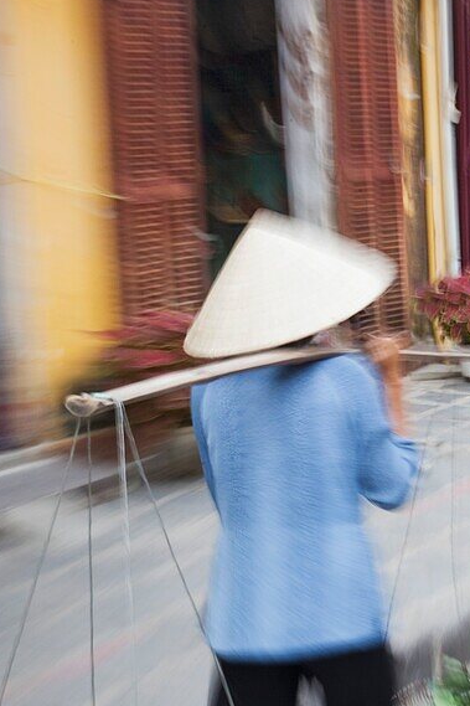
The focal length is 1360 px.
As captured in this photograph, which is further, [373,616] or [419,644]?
[419,644]

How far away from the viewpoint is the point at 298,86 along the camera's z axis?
30.6 feet

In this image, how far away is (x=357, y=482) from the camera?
2786 millimetres

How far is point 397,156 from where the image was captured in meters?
9.54

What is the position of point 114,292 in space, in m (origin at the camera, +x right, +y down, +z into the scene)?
(-0.66, -0.33, 7.52)

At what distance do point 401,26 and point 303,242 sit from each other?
24.4ft

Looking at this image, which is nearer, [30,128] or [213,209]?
[30,128]

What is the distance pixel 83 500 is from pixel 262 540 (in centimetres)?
426

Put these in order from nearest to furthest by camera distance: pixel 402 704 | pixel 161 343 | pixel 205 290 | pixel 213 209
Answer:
1. pixel 402 704
2. pixel 161 343
3. pixel 205 290
4. pixel 213 209

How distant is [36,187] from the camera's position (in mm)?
7144

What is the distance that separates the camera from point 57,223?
725 cm

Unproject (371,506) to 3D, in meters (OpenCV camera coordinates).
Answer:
(0.61, 0.69, 6.06)

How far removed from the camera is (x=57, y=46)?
7.23 meters

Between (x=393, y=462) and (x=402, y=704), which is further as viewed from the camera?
(x=402, y=704)

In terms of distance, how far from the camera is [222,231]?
9.63 meters

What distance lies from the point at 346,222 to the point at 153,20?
7.43ft

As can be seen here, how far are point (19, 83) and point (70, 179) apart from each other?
0.56 meters

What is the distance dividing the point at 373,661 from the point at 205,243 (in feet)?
18.2

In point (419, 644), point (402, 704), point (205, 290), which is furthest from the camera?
point (205, 290)

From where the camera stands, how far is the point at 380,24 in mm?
9253

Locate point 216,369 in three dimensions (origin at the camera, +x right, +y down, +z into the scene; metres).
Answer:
(-0.03, 0.03, 2.53)

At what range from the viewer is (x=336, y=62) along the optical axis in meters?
9.10

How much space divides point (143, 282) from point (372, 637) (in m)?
5.04
